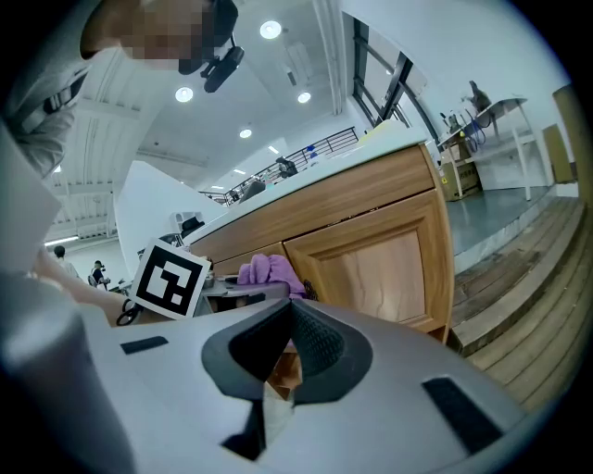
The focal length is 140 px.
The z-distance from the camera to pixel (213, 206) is 485.1 cm.
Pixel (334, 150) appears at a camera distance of 530.5 cm.
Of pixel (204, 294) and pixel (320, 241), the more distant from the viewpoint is pixel (320, 241).
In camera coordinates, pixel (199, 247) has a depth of 33.2 cm.
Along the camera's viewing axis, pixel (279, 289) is 18.9 cm out.
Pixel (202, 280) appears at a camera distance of 12.0 cm.
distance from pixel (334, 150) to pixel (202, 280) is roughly 652.9 cm
